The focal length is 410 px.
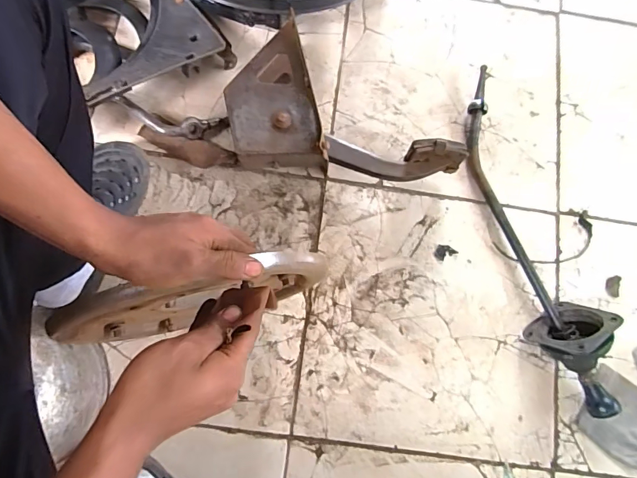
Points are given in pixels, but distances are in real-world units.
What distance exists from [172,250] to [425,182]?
48.7 centimetres

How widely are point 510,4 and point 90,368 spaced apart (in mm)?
929

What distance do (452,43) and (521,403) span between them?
2.032 ft

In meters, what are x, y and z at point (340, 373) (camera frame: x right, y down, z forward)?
(0.032, 0.204, 0.629)

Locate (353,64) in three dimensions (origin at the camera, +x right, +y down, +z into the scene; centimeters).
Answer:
(6.2, -31.1, 74.4)

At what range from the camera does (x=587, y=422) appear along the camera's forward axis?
0.631 meters

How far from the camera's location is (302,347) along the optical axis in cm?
63.8

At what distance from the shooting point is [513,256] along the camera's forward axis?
679 millimetres

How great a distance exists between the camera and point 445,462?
2.016 feet

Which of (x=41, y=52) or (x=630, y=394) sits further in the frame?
(x=630, y=394)

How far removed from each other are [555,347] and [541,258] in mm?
156

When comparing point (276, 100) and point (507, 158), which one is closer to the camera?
point (276, 100)

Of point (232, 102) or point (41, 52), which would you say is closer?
point (41, 52)

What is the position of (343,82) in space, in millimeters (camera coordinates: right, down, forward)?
(44, -275, 734)

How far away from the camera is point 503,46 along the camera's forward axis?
0.752m

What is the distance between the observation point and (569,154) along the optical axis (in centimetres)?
71.6

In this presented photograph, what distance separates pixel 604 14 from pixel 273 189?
0.676m

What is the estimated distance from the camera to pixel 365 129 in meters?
0.717

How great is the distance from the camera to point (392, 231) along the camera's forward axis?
68.3 cm

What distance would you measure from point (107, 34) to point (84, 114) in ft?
0.957

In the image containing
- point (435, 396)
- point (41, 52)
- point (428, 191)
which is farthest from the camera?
point (428, 191)

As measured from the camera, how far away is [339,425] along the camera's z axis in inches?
24.22

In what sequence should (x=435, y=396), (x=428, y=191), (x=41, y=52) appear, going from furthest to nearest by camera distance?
1. (x=428, y=191)
2. (x=435, y=396)
3. (x=41, y=52)
